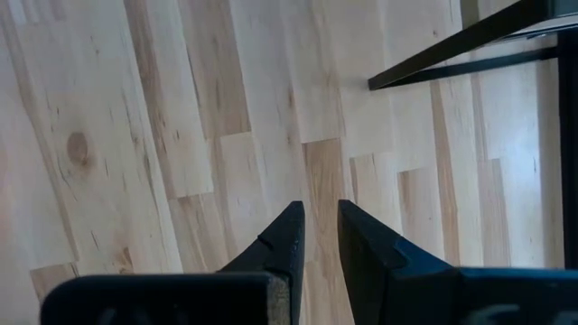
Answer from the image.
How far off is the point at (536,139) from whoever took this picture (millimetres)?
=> 306 mm
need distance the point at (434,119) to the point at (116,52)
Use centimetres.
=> 30.2 cm
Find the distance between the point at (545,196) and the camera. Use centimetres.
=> 31.6 cm
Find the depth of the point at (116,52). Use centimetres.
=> 25.1 cm
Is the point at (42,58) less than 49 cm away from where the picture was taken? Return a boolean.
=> True
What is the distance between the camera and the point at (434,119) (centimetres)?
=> 29.1 cm
